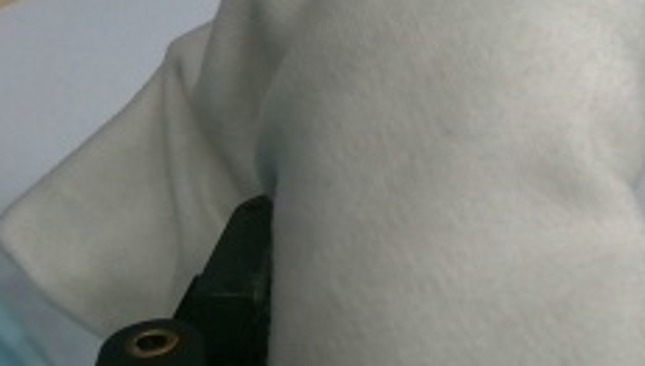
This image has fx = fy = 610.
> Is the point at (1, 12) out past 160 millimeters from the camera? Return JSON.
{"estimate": true}
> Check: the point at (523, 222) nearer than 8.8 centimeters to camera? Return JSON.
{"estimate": true}
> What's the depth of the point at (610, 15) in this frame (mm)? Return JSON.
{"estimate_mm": 74}
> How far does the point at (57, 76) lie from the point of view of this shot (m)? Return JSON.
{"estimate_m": 0.296}
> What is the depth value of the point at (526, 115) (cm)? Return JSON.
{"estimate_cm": 7.0}
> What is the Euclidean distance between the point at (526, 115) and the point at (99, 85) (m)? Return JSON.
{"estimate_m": 0.265}
